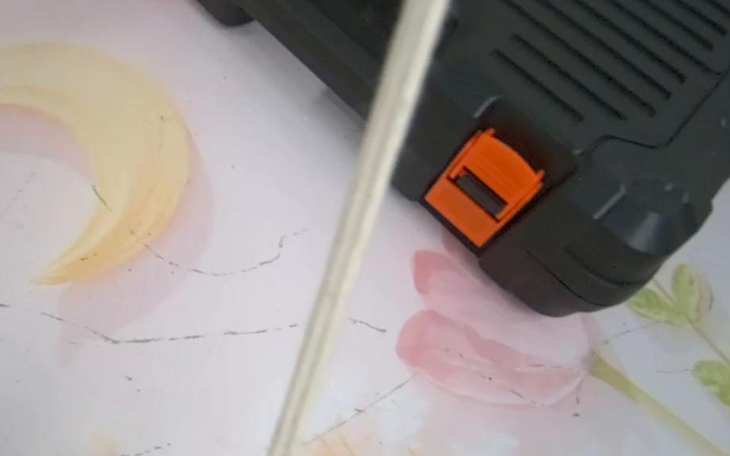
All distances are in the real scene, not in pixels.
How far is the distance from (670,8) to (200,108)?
24.8cm

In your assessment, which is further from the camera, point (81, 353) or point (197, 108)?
point (197, 108)

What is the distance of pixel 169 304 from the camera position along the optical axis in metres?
0.241

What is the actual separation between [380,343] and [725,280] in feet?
0.712

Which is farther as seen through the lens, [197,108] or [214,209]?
[197,108]

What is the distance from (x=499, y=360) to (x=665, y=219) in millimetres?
87

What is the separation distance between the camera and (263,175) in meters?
0.299

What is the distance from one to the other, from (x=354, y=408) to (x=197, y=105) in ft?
0.595

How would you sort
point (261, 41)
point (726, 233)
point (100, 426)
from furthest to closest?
point (726, 233) → point (261, 41) → point (100, 426)

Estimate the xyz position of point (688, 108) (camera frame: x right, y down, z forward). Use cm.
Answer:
(13.8, -4.8, 30.6)

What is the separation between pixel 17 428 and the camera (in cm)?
18.8

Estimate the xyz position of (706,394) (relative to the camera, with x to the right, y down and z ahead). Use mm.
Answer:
(165, 83, 330)

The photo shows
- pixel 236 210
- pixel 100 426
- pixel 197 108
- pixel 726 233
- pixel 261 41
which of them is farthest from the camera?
pixel 726 233

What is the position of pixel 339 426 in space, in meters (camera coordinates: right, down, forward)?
(-0.013, 0.085, 0.244)

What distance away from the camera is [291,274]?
27.5cm

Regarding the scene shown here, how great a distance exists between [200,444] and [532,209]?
178 millimetres

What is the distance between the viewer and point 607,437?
11.60 inches

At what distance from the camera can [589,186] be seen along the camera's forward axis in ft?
0.860

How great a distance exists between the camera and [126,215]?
0.256 m

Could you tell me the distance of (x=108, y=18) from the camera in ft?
1.042

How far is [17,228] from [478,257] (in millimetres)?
243

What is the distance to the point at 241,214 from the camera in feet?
0.922

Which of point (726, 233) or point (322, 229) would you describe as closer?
point (322, 229)
